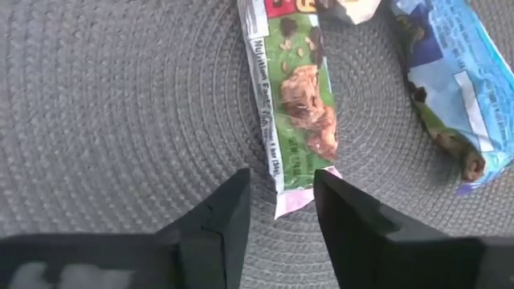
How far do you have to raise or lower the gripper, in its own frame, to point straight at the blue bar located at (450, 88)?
Up by 37mm.
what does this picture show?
A black two-fingered gripper is at the pink end of a green wrapped snack bar on a grey ridged surface, with a blue wrapper to the right and part of another item at the top edge.
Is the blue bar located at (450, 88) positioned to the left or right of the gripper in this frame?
Right.
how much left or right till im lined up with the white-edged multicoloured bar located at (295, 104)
Right by 6mm.
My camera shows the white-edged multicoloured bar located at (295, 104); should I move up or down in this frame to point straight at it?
Up.
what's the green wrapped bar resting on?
a grey ridged surface
